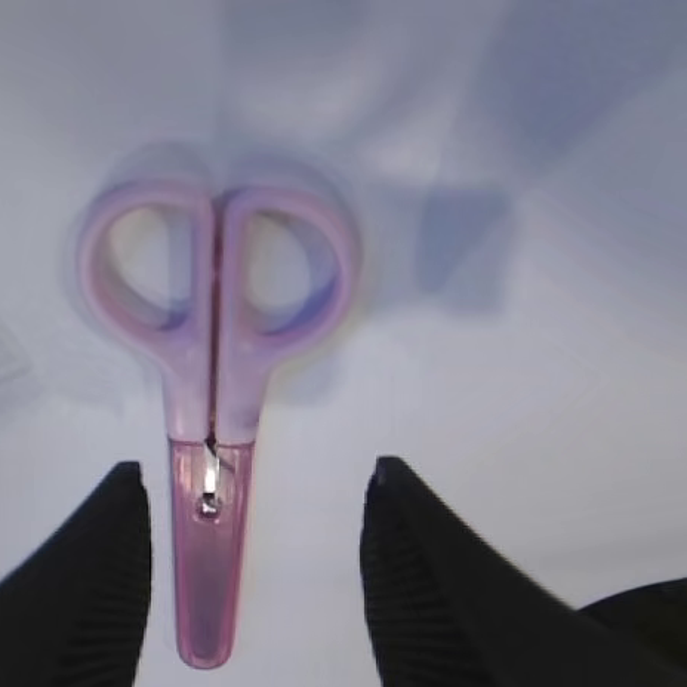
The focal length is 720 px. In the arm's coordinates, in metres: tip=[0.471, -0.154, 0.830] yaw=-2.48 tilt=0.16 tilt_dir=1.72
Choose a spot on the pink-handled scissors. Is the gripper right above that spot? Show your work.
Pink-handled scissors: at (215, 356)
Going straight down, the gripper lands at: (261, 369)
Error right in the image ≈ -0.010 m
Error up in the image ≈ 0.002 m
Image right, in the arm's axes = (cos(yaw), sin(yaw)) = (cos(-2.48), sin(-2.48)) = (-0.789, -0.614)
Image up, in the arm's axes = (-sin(yaw), cos(yaw)) = (0.614, -0.789)
Move = error right × image right + error up × image up = -0.010 × (-0.789, -0.614) + 0.002 × (0.614, -0.789) = (0.009, 0.005) m
Target = tip + move = (0.471, -0.154) + (0.009, 0.005) = (0.480, -0.149) m
Distance to move = √(0.009² + 0.005²) = 0.010 m
Lined up (within 0.02 m)? 0.010 < 0.02, so yes
